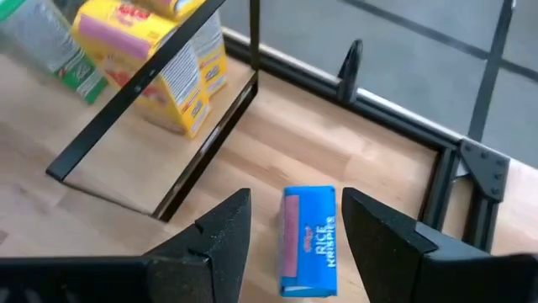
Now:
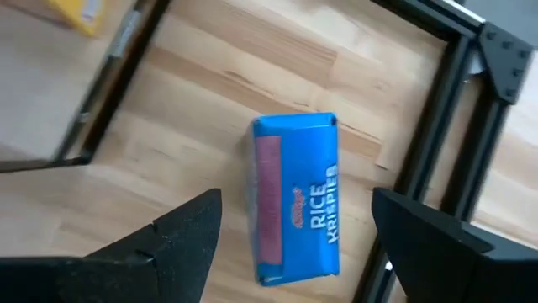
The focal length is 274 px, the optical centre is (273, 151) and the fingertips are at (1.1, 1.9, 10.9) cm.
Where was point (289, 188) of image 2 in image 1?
[303, 226]
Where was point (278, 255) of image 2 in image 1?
[294, 270]
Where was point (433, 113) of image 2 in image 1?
[430, 204]
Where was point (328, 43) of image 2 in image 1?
[343, 150]
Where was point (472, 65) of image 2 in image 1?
[457, 169]
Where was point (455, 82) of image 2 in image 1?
[445, 181]
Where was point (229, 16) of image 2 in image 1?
[273, 131]
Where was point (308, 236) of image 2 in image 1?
[314, 259]
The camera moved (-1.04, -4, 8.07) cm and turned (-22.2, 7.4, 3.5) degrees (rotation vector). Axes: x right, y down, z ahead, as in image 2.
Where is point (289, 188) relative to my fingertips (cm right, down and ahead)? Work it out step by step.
In image 1: (303, 226)
Lens distortion: small
Corrected for the turn = (303, 226) rotated by (22.2, -7.4, -3.5) degrees = (268, 117)
Parallax in y = 117 - 188 = -71 px
Pixels from centre = 117 - 151 = -34 px
Depth = (focal length * move down - pixels from centre * move ahead) / parallax = (274 * (-4) - (-34) * 8.07) / (-71) = (-1096 - (-274.38)) / (-71) = -821.62 / (-71) = 11.6 cm
Right of the camera = (x - centre x) * depth / focal length = (289 - 273) * 11.6 / 274 = 0.7 cm
Down from the camera = (y - centre y) * depth / focal length = (188 - 151) * 11.6 / 274 = 1.6 cm
Offset = (right, down, depth) - fingertips = (0.7, 1.6, 11.6) - (1.1, 1.9, 10.9) = (-0.4, -0.3, 0.7) cm
Would closing now pinch that exact spot? maybe
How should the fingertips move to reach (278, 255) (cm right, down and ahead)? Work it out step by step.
In image 1: (294, 270)
Lens distortion: small
Corrected for the turn = (294, 270) rotated by (22.2, -7.4, -3.5) degrees = (261, 157)
Parallax in y = 157 - 255 = -98 px
Pixels from centre = 157 - 151 = 6 px
Depth = (focal length * move down - pixels from centre * move ahead) / parallax = (274 * (-4) - 6 * 8.07) / (-98) = (-1096 - 48.42) / (-98) = -1144.42 / (-98) = 11.7 cm
Right of the camera = (x - centre x) * depth / focal length = (278 - 273) * 11.7 / 274 = 0.2 cm
Down from the camera = (y - centre y) * depth / focal length = (255 - 151) * 11.7 / 274 = 4.4 cm
Offset = (right, down, depth) - fingertips = (0.2, 4.4, 11.7) - (1.1, 1.9, 10.9) = (-0.9, 2.5, 0.8) cm
Would closing now pinch that exact spot? no
